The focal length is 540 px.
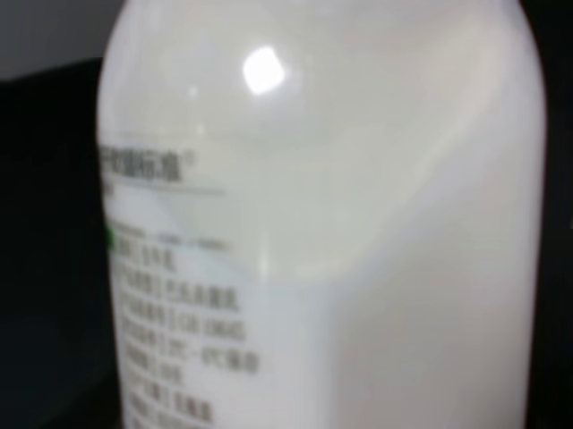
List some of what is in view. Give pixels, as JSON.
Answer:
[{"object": "printed label", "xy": [186, 323]}]

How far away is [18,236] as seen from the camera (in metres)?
0.371
